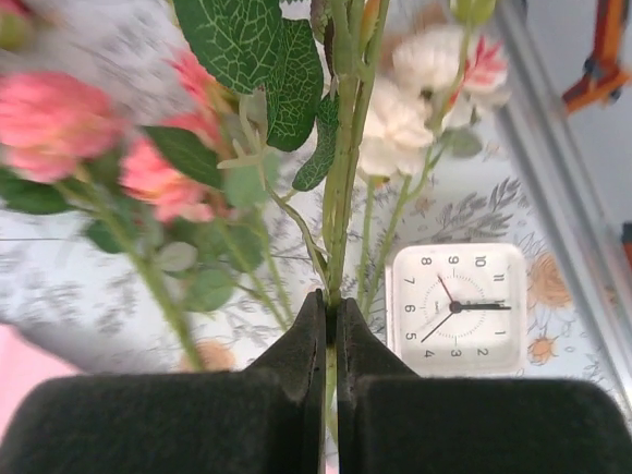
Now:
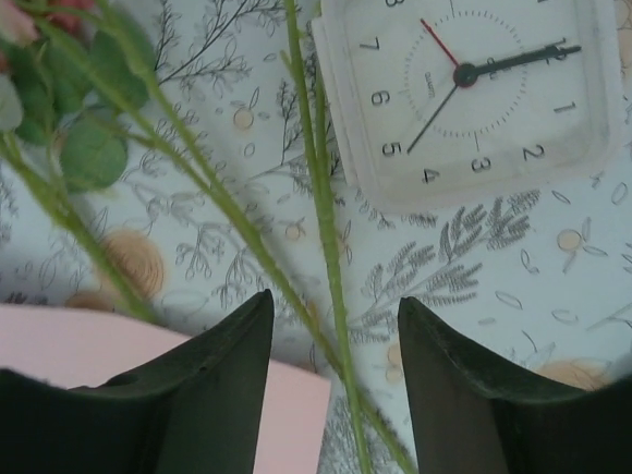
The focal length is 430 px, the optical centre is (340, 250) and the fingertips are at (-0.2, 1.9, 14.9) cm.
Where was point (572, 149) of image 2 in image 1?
[501, 354]
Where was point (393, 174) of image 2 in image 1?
[410, 349]
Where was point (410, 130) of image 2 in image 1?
[422, 328]
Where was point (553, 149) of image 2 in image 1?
[492, 352]
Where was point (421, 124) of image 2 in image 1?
[429, 327]
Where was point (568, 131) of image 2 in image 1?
[500, 344]
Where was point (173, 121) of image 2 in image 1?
[272, 281]
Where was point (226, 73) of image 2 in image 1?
[311, 261]
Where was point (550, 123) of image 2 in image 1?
[492, 339]
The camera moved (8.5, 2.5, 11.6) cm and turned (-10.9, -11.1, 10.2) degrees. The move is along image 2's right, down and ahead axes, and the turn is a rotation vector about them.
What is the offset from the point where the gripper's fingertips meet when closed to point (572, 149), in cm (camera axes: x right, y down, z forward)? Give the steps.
In image 1: (501, 354)
Lens distortion: small
Corrected for the turn = (501, 354) rotated by (10.9, 11.1, -10.2) degrees = (610, 237)
Parallax in y = 237 - 149 = 88 px
Pixels from centre = 237 - 250 = -13 px
Depth = (focal length * move down - pixels from centre * move ahead) / parallax = (430 * 2.5 - (-13) * 11.6) / 88 = (1075 - (-150.8)) / 88 = 1225.8 / 88 = 13.9 cm
Right of the camera = (x - centre x) * depth / focal length = (572 - 340) * 13.9 / 430 = 7.5 cm
Down from the camera = (y - centre y) * depth / focal length = (149 - 250) * 13.9 / 430 = -3.3 cm
Offset = (right, down, depth) - fingertips = (7.5, -3.3, 13.9) - (-0.2, 1.9, 14.9) = (7.7, -5.2, -1.0) cm
Would the fingertips close on that exact spot? no
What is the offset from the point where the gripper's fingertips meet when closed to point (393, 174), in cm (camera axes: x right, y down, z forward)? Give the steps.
In image 1: (410, 349)
Lens distortion: small
Corrected for the turn = (410, 349) rotated by (10.9, 11.1, -10.2) degrees = (507, 247)
Parallax in x = 507 - 393 = 114 px
Pixels from centre = 507 - 340 = 167 px
Depth = (focal length * move right - pixels from centre * move ahead) / parallax = (430 * 8.5 - 167 * 11.6) / 114 = (3655 - 1937.2) / 114 = 1717.8 / 114 = 15.1 cm
Right of the camera = (x - centre x) * depth / focal length = (393 - 340) * 15.1 / 430 = 1.9 cm
Down from the camera = (y - centre y) * depth / focal length = (174 - 250) * 15.1 / 430 = -2.7 cm
Offset = (right, down, depth) - fingertips = (1.9, -2.7, 15.1) - (-0.2, 1.9, 14.9) = (2.1, -4.6, 0.2) cm
Would the fingertips close on that exact spot? no
